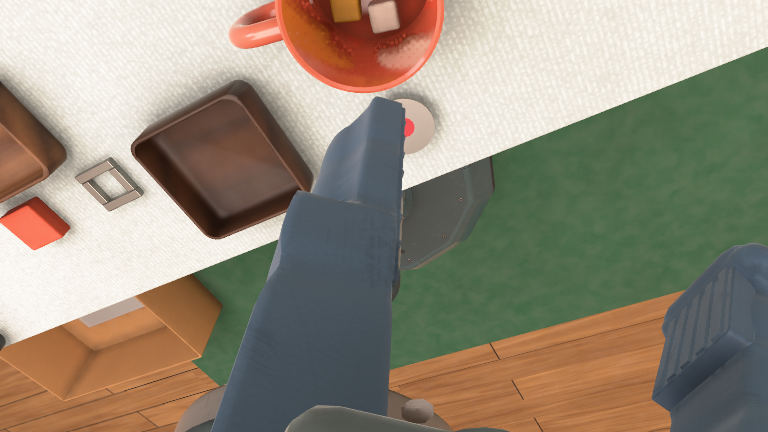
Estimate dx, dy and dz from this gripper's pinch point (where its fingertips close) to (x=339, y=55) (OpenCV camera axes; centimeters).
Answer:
(-2.6, -6.8, 12.4)

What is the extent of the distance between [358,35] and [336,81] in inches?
2.56

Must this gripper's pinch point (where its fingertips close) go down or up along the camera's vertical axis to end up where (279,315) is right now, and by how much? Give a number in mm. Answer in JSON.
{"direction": "down", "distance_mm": 32}

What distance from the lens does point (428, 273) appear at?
1.429 m

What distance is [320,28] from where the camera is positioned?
0.280 m

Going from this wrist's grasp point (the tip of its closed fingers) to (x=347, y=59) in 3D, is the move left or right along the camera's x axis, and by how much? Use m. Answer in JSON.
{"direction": "left", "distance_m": 0.022}

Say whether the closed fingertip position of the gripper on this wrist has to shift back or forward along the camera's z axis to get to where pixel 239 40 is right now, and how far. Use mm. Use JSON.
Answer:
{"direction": "forward", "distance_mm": 100}

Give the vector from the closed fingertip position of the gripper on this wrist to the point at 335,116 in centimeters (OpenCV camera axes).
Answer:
(-3.4, -4.8, 19.0)

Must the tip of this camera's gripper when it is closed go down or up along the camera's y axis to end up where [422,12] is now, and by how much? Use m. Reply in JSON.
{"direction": "up", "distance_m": 0.096}

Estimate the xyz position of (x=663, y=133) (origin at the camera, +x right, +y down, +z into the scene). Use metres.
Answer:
(0.619, -0.183, 1.133)

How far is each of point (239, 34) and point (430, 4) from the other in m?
0.099

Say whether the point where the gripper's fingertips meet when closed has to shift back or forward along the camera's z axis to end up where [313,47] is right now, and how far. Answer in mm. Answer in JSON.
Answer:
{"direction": "forward", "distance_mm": 110}

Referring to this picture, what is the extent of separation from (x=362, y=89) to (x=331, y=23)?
7.0 centimetres

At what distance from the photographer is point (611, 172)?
1.200 meters

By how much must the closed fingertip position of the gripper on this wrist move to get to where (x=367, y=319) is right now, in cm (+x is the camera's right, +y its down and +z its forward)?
(-0.5, 3.3, -7.6)

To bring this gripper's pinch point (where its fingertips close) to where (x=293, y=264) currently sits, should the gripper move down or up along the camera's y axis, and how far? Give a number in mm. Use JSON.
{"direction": "down", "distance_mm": 26}

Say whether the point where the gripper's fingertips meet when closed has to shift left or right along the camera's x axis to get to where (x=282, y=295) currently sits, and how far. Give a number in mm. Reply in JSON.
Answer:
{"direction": "left", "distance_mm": 17}

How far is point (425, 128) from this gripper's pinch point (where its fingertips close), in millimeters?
188

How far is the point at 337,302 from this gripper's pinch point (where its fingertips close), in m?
0.081

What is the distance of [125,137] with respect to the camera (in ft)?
1.180
